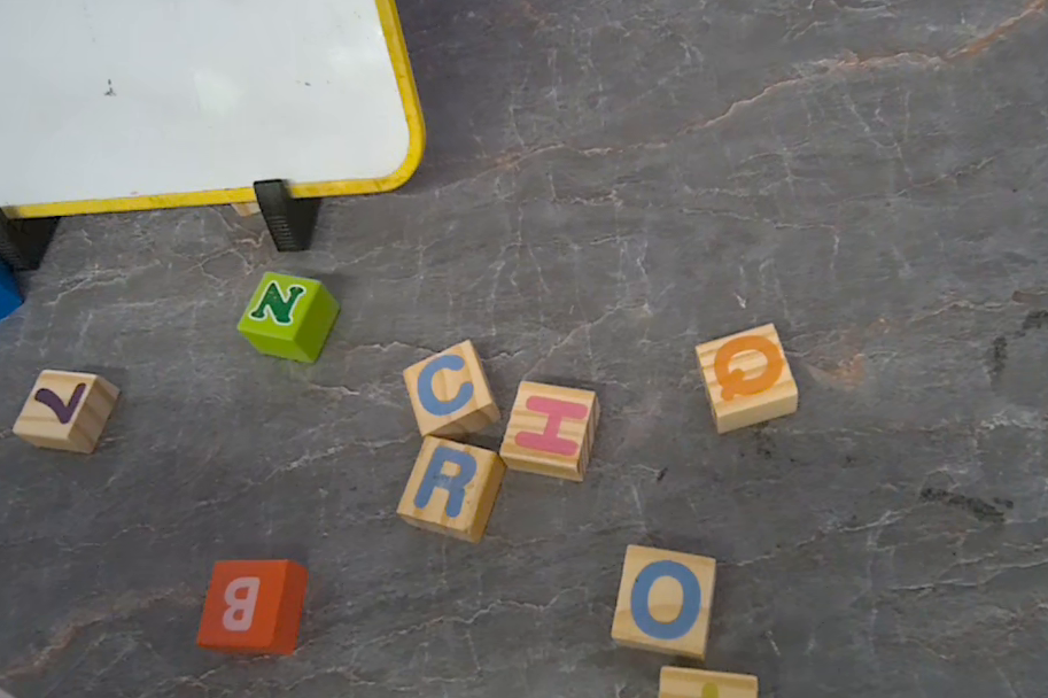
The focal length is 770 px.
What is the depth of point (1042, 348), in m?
0.279
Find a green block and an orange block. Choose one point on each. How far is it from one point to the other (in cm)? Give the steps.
Green block: at (293, 311), depth ≈ 32.2 cm
Orange block: at (254, 603), depth ≈ 27.5 cm
Offset across the image ≈ 10.4 cm
Depth offset = 32.2 - 27.5 = 4.7 cm
Straight-line distance = sqrt(offset across the image^2 + depth offset^2) = sqrt(10.4^2 + 4.7^2) = 11.4 cm
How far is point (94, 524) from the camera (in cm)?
32.1
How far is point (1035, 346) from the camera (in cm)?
28.0
